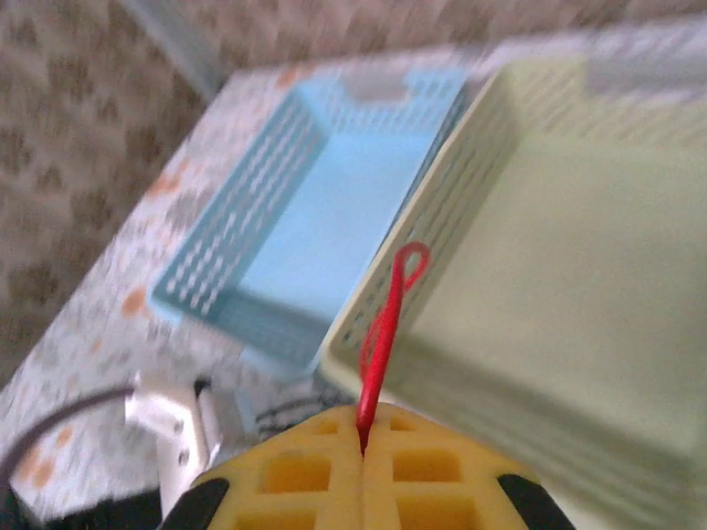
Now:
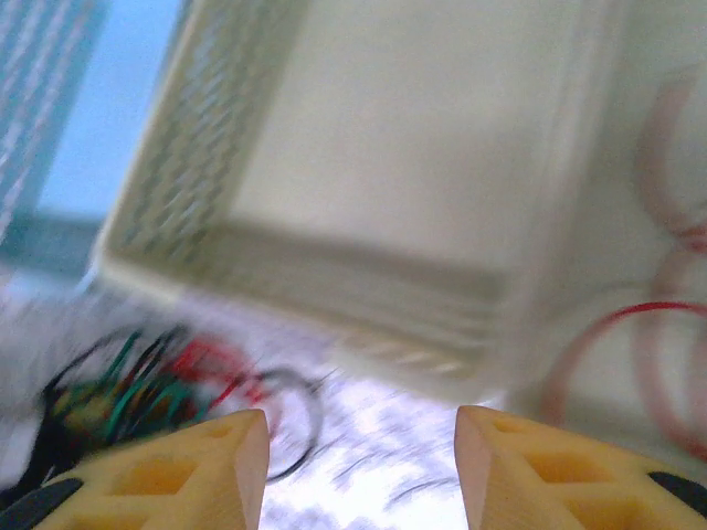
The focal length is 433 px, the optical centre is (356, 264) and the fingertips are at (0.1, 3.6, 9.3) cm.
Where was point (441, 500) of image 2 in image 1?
out of view
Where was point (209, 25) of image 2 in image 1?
[444, 169]
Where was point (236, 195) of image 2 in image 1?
[419, 316]
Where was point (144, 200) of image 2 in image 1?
[363, 311]
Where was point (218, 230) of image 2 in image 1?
[400, 341]
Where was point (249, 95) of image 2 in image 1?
[447, 236]
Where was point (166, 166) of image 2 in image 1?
[383, 286]
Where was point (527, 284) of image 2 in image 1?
out of view
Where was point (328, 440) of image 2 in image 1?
out of view
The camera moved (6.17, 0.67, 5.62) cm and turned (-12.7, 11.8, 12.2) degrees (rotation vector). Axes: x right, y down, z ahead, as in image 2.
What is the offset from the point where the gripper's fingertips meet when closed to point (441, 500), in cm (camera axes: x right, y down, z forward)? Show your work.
Match in image 1: out of view, so can't triangulate
Depth ≈ 21.7 cm
Right of the camera ≈ 4.3 cm
Down from the camera ≈ 12.0 cm
From the fingertips = (right, down, depth) - fingertips = (4.3, 12.0, 21.7) - (0.1, 3.6, 9.3) = (4.2, 8.4, 12.4) cm
Between the fingers? no
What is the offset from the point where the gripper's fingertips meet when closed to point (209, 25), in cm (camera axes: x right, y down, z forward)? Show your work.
Match in image 1: (444, 169)
Lens distortion: small
Without the rotation = (444, 169) rotated by (12.7, -11.8, -12.2) degrees = (323, 56)
Parallax in x = 323 - 209 = 114 px
Pixels from centre = 323 - 356 = -33 px
Depth = (focal length × move right - pixels from centre × move ahead) / parallax = (433 × 6.17 - (-33) × 5.62) / 114 = (2671.61 - (-185.46)) / 114 = 2857.07 / 114 = 25.1 cm
Right of the camera ≈ -8.7 cm
Down from the camera ≈ -14.0 cm
From the fingertips = (right, down, depth) - fingertips = (-8.7, -14.0, 25.1) - (0.1, 3.6, 9.3) = (-8.8, -17.6, 15.8) cm
Between the fingers? no
